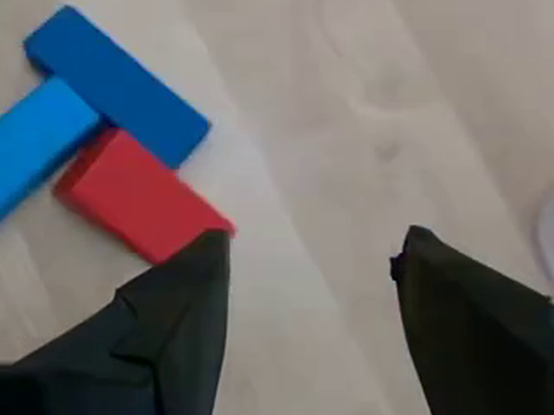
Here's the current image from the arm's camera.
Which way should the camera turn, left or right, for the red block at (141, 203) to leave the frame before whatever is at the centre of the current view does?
right

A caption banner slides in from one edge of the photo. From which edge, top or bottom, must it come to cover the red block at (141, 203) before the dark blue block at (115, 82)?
bottom

